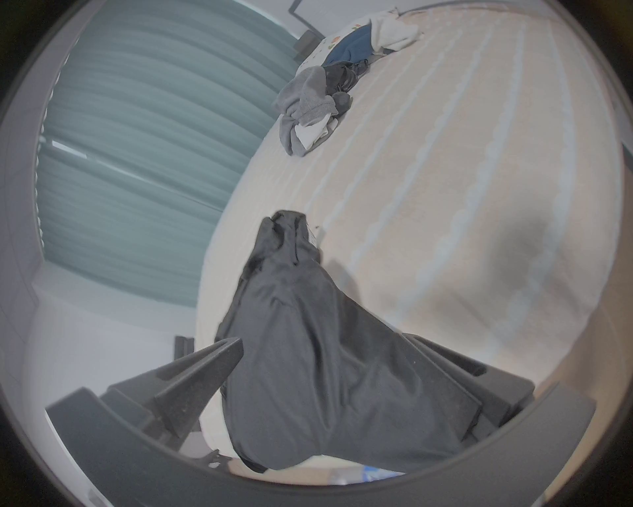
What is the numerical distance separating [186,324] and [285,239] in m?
2.61

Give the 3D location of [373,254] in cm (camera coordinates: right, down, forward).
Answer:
(6.3, 0.1, 18.1)

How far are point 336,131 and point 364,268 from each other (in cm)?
30.6

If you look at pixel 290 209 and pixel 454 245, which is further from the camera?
pixel 290 209

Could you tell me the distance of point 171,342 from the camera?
1.73 meters

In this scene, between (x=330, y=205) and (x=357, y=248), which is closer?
(x=357, y=248)

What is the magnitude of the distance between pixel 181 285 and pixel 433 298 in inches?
101.12

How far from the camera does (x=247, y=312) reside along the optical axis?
0.36m

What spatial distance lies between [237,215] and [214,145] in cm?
95.7

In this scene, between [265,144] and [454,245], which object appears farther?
[265,144]

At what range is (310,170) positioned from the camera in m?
0.34

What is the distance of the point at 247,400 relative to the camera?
267mm

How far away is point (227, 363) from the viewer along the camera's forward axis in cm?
7.2

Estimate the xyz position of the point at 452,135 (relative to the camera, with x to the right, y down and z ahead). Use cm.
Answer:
(15.3, -13.2, 13.5)

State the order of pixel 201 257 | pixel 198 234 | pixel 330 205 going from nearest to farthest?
pixel 330 205 < pixel 198 234 < pixel 201 257

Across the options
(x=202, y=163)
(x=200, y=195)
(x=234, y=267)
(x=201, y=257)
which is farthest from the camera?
(x=201, y=257)

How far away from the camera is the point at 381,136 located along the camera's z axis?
21.7 centimetres

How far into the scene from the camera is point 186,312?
6.784 feet

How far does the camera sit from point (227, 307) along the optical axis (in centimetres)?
48.0

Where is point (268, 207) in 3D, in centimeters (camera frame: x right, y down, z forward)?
(-13.2, -12.7, 45.7)

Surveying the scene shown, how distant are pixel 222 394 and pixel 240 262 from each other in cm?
38.7

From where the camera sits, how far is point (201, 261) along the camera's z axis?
1.79m

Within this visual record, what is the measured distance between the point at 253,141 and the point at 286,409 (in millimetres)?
1678
